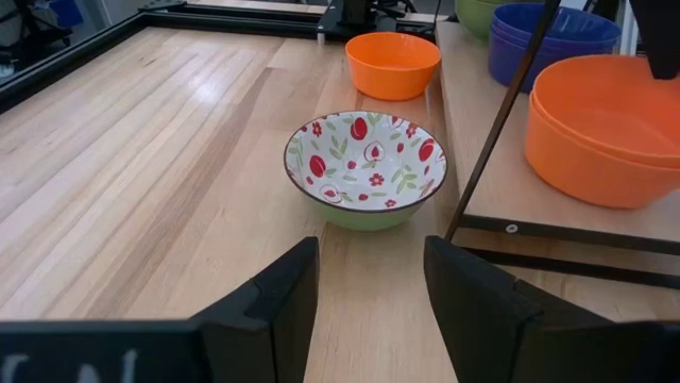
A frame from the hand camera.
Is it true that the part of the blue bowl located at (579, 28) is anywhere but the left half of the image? yes
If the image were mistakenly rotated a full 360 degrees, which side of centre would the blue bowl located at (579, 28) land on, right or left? right
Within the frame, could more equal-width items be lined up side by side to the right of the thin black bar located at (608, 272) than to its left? no
